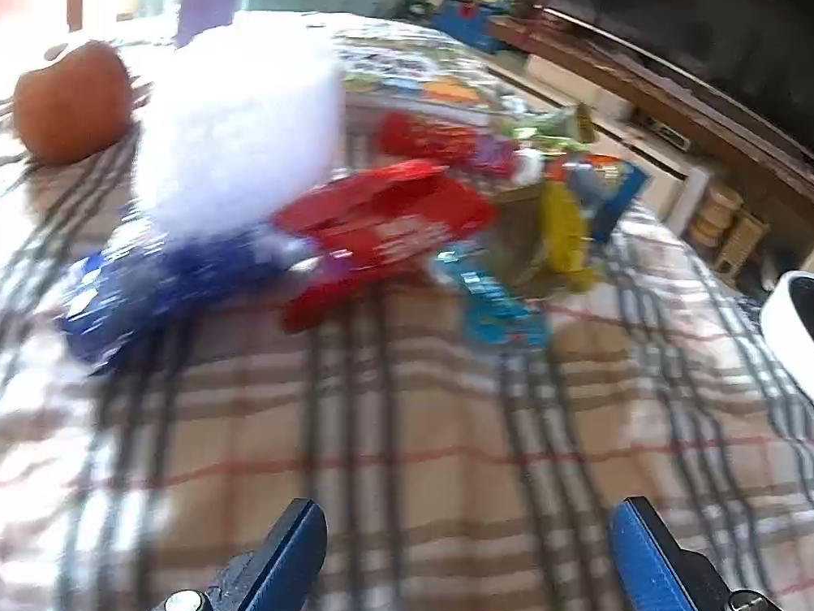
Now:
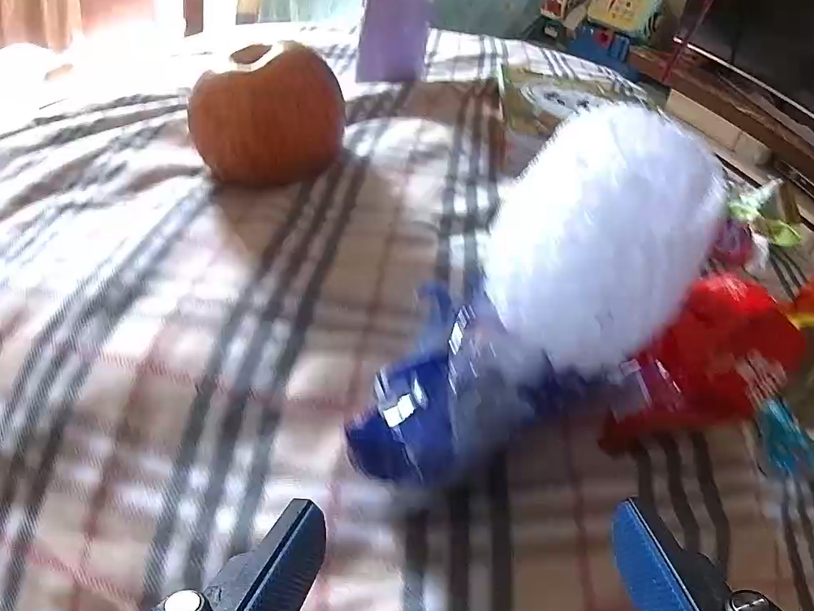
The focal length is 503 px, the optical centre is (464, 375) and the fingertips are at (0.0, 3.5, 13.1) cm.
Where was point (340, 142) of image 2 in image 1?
[130, 118]
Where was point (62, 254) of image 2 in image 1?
out of view
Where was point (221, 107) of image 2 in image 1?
[29, 99]
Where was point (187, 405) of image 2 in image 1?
out of view
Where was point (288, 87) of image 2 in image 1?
[79, 76]
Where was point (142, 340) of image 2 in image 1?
out of view
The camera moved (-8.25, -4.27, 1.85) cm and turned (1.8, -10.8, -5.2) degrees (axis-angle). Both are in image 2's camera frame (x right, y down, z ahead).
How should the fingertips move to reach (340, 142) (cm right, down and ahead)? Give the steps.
Same point in image 1: (130, 118)
Lens distortion: too large to triangulate
Depth by eye ~ 26.6 cm
Right of the camera ~ -7.3 cm
Down from the camera ~ -13.6 cm
From the fingertips = (right, down, depth) - fingertips = (-7.3, -13.6, 26.6) - (0.0, 3.5, 13.1) = (-7.3, -17.1, 13.5) cm
If I closed now, would that point be between the fingertips? no
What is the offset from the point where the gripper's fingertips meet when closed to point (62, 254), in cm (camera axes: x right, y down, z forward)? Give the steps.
Same point in image 1: out of view, so can't triangulate
Depth by eye ~ 17.9 cm
Right of the camera ~ -19.3 cm
Down from the camera ~ -5.8 cm
From the fingertips = (right, down, depth) - fingertips = (-19.3, -5.8, 17.9) - (0.0, 3.5, 13.1) = (-19.3, -9.3, 4.8) cm
If I closed now, would that point be between the fingertips? no
